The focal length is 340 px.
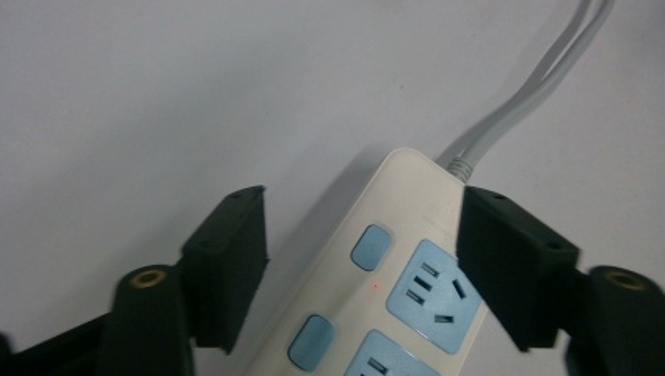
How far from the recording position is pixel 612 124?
0.218 m

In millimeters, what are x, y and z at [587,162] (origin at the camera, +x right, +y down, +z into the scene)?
(156, -16, 207)

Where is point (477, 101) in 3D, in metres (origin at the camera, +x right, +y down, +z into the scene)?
(0.087, -0.053, 0.205)

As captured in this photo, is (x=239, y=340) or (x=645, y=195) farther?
(x=645, y=195)

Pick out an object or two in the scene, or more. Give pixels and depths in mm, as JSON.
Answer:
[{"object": "power strip", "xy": [392, 265], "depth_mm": 139}]

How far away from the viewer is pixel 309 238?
165mm

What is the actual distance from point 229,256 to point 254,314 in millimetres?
92

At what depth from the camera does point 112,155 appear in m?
0.159

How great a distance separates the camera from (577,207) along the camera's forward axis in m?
0.196

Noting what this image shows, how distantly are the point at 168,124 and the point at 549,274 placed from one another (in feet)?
0.547

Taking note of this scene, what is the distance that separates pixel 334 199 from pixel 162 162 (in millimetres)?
85

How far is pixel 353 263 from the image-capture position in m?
0.136

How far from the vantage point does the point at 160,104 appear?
0.556 feet

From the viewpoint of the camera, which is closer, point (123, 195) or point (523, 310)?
point (523, 310)

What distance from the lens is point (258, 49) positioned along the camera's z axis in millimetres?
188

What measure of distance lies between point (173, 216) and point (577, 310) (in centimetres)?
15.2

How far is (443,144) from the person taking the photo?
19.2cm

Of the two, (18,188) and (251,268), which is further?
(18,188)
